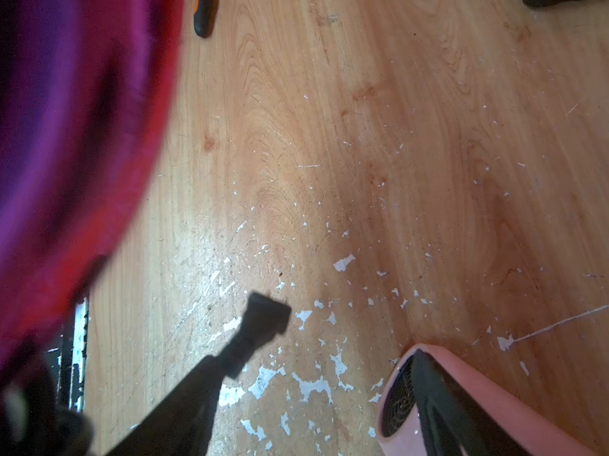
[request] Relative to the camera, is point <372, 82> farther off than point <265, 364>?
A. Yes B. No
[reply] A
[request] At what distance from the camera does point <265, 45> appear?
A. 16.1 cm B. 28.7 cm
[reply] B
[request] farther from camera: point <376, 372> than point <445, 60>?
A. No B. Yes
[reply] A
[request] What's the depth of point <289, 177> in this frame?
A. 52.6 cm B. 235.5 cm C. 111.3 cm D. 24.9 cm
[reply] D
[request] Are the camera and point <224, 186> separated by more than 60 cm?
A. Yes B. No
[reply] B
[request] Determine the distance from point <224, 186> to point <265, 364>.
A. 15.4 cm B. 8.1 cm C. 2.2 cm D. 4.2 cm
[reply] A
